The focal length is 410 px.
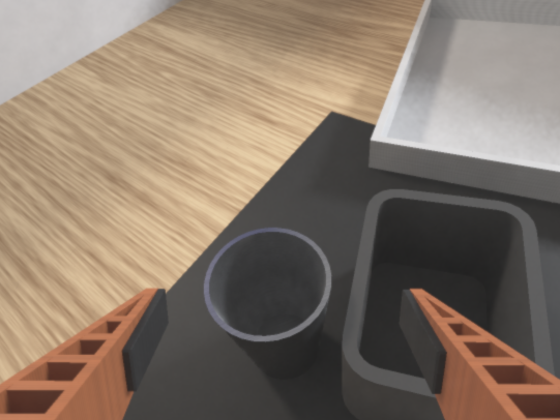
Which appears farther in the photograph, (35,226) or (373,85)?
(373,85)

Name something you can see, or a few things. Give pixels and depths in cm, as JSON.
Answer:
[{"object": "bin", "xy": [454, 268], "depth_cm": 32.7}, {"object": "cup", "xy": [271, 298], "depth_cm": 30.9}, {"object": "tray", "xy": [503, 97], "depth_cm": 46.1}]

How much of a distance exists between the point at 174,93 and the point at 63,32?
215mm

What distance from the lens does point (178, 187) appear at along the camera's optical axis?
17.12 inches

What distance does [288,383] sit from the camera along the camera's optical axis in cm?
29.5

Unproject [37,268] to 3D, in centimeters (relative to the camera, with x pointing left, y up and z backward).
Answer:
(23.0, -5.5, -38.8)

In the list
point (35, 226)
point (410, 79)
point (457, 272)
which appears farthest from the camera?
point (410, 79)

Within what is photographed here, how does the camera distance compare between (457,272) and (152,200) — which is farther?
(152,200)

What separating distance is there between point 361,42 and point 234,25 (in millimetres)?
210

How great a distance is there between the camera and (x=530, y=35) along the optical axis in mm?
532

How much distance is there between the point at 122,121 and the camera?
0.522m

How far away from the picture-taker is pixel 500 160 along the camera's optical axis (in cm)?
35.8

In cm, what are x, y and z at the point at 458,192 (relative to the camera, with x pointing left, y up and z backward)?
(-16.7, 1.6, -38.7)

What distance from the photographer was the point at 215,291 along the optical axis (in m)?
0.249

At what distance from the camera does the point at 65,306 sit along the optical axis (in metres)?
0.358

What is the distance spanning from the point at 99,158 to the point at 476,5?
1.730ft

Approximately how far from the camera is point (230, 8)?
69.1 centimetres

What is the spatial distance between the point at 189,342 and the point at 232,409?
0.062m
